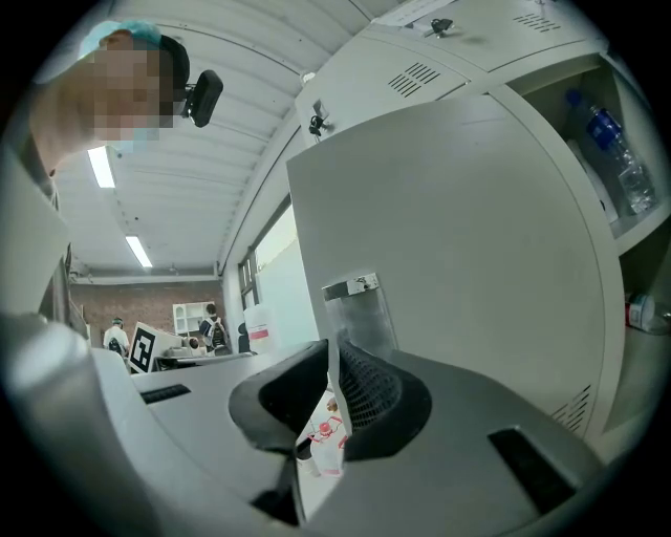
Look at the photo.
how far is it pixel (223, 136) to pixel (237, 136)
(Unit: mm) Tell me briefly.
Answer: Pixel (223, 136) and pixel (237, 136) are 140 millimeters apart.
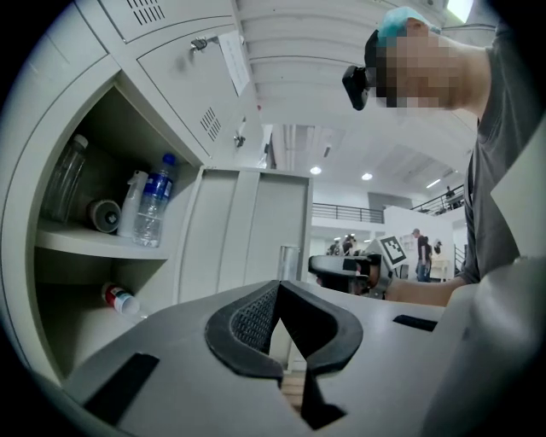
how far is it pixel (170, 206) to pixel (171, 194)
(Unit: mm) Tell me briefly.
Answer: Pixel (170, 206) and pixel (171, 194) are 33 millimeters apart.
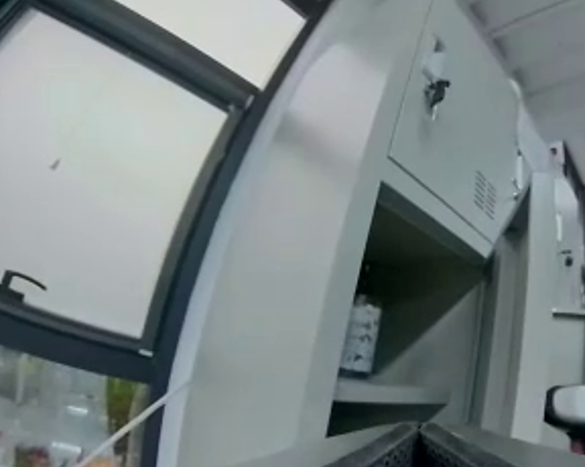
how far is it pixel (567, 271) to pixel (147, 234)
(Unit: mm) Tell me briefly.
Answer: Pixel (567, 271) and pixel (147, 234) are 1185 millimeters apart.
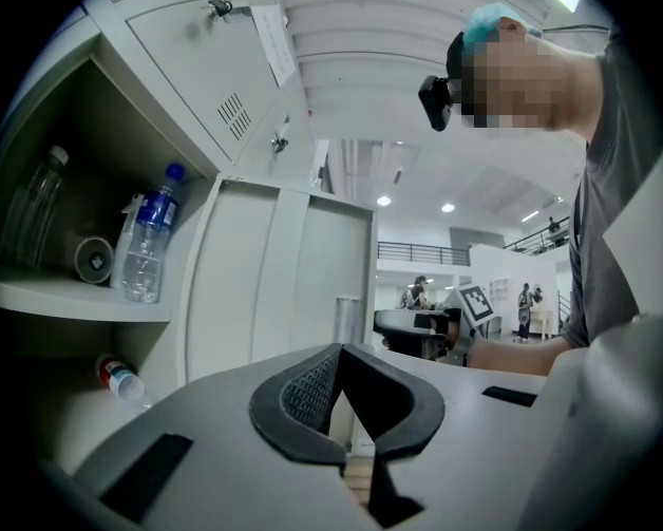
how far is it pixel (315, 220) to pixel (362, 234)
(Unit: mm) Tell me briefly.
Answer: Pixel (315, 220) and pixel (362, 234) are 78 millimeters apart.
